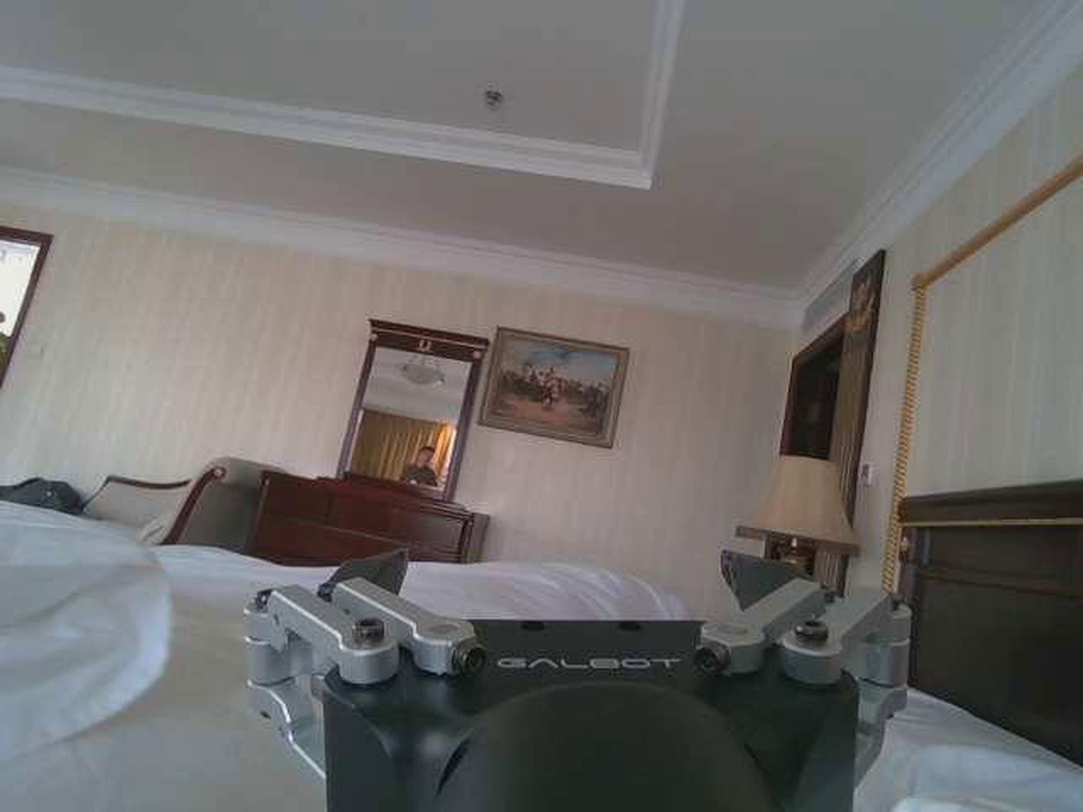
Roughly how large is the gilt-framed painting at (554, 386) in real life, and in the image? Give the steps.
Actual size ≈ 79.8 cm
Edge pixels: (487, 374), (620, 398)
Apparent size = √((620 − 487)² + (398 − 374)²) = 135 px
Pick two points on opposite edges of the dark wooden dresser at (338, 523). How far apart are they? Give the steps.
Actual size ≈ 118.5 cm
Edge pixels: (258, 516), (483, 536)
Apparent size = √((483 − 258)² + (536 − 516)²) = 226 px
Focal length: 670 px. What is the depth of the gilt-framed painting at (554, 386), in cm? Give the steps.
Distance = focal length × actual size / apparent size = 670 × 79.8 / 135 = 396.0 cm
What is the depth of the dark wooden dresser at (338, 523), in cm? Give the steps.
Distance = focal length × actual size / apparent size = 670 × 118.5 / 226 = 351.3 cm
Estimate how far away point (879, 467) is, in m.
2.37
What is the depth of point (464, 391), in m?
3.91
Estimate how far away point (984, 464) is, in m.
1.71
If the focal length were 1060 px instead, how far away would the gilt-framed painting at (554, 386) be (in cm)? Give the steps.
Distance = focal length × actual size / apparent size = 1060 × 79.8 / 135 = 626.6 cm
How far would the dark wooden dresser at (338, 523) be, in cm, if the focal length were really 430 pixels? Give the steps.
Distance = focal length × actual size / apparent size = 430 × 118.5 / 226 = 225.5 cm
